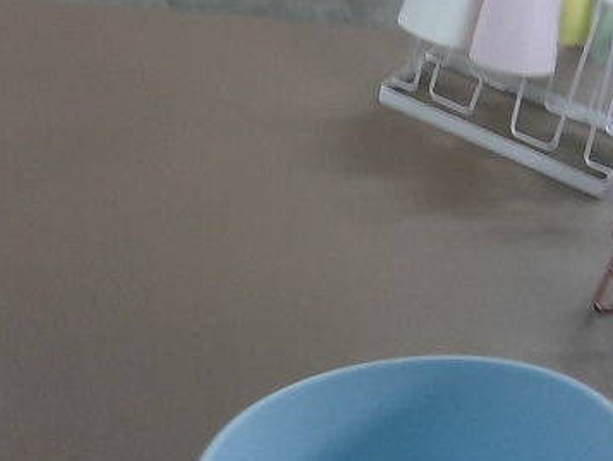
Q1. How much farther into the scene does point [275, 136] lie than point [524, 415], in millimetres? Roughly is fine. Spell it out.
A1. Five hundred eight millimetres

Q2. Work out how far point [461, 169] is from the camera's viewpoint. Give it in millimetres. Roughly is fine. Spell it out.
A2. Six hundred seventy-eight millimetres

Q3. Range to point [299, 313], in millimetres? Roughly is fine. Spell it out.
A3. Five hundred eleven millimetres

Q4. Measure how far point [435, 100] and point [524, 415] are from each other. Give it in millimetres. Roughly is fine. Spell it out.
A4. Six hundred twenty-one millimetres

